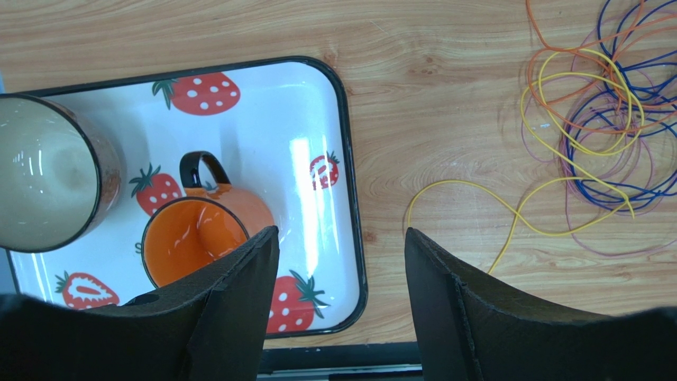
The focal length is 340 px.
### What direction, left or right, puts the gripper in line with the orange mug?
Left.

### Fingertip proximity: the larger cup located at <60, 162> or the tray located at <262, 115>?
The tray.

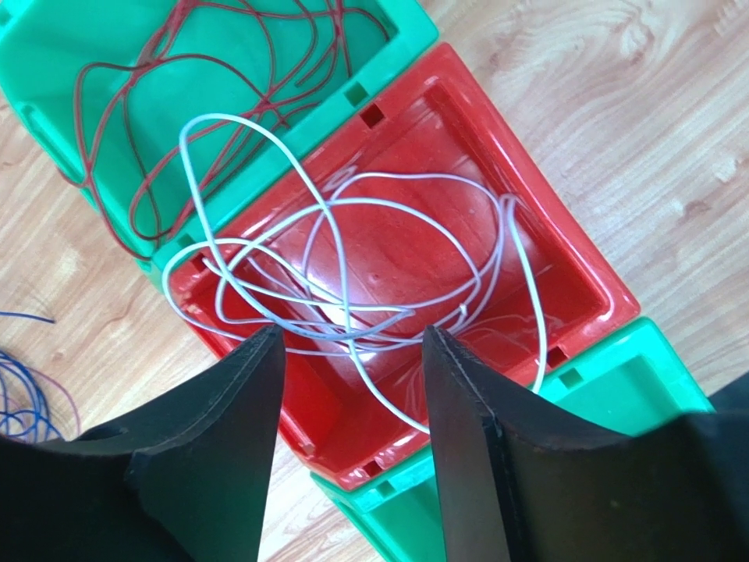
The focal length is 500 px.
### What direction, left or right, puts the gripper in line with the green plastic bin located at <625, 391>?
Right.

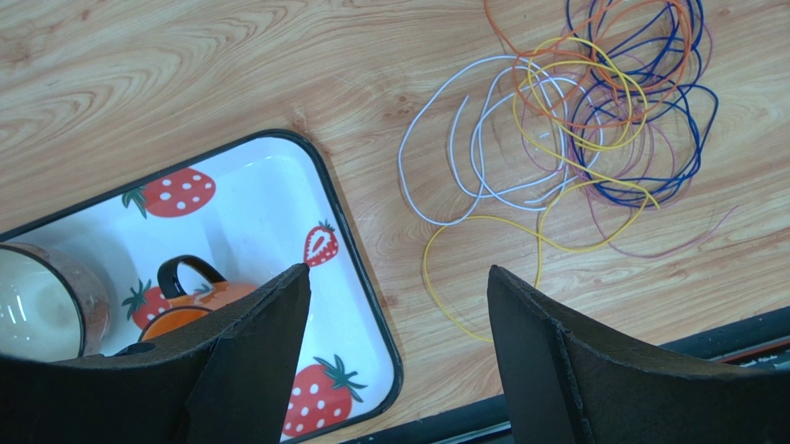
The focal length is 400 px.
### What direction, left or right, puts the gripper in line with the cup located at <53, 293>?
Left.

